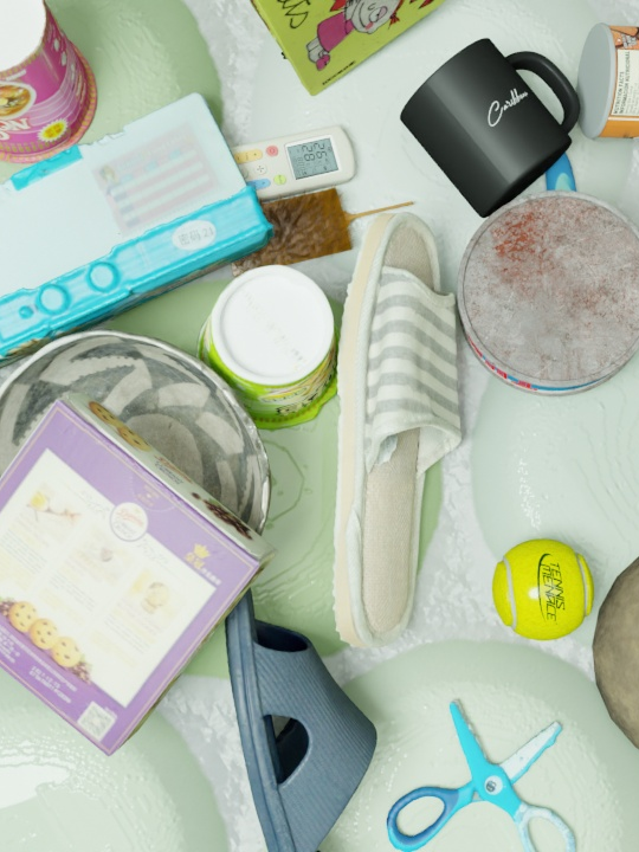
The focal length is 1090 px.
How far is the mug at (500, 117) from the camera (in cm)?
72.7
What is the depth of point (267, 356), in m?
0.623
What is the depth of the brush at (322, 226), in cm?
72.6
